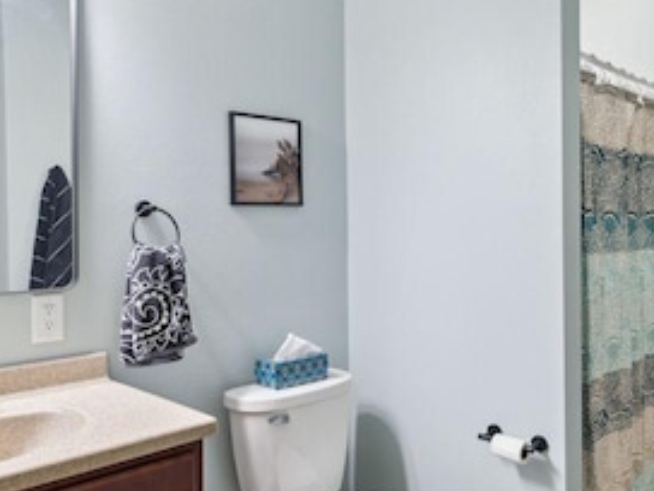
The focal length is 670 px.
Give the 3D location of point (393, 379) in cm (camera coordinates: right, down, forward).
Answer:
(24, 49, 243)

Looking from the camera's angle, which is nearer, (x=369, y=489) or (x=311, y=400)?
(x=311, y=400)

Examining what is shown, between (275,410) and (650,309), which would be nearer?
(275,410)

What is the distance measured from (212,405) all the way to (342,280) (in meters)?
0.71

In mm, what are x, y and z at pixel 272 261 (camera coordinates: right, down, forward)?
(-183, 55, 2306)

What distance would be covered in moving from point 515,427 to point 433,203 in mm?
771

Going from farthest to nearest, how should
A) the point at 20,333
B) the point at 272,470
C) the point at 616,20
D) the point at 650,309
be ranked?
1. the point at 616,20
2. the point at 650,309
3. the point at 272,470
4. the point at 20,333

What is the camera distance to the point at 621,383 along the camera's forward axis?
2221 mm

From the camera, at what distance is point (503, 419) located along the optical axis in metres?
2.10

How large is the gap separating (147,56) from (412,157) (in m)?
0.93

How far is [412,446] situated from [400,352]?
0.33 meters

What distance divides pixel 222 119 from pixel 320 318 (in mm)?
810

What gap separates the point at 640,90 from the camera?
102 inches

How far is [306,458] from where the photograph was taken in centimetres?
210

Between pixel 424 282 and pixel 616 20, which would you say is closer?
pixel 424 282

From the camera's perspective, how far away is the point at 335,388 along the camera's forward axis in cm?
215

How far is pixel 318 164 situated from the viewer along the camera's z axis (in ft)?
8.09

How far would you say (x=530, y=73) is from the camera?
2.00 metres

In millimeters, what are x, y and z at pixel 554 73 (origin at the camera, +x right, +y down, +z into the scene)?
(667, -502, 1935)

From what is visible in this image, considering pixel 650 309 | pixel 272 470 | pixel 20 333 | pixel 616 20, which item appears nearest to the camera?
pixel 20 333

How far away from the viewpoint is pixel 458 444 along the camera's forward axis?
2224 millimetres

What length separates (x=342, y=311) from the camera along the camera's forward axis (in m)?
2.56

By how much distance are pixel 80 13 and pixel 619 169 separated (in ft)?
5.80
